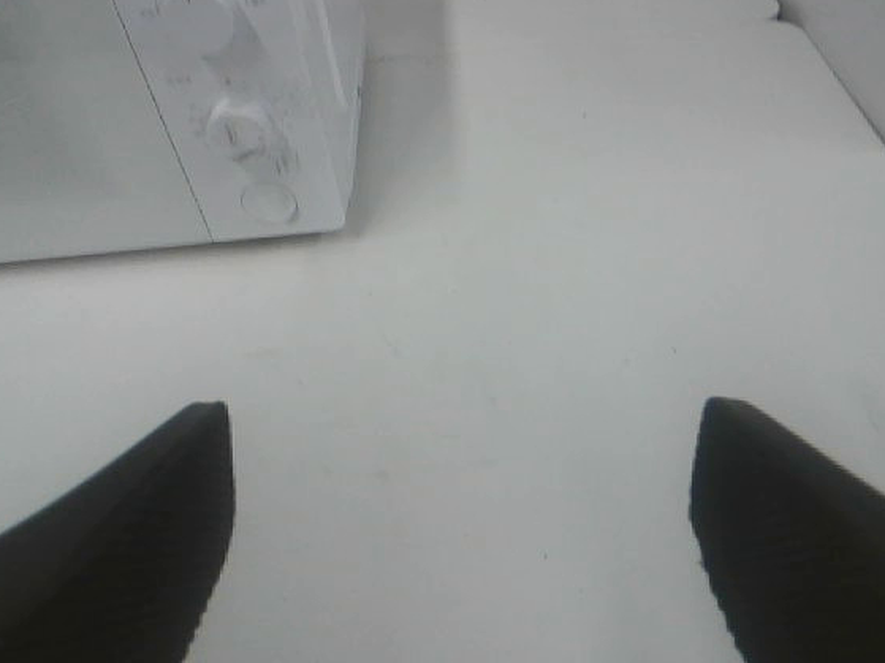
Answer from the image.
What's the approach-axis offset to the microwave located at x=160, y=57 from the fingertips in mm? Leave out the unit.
360

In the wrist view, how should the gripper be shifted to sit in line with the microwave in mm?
left by 161; up by 16

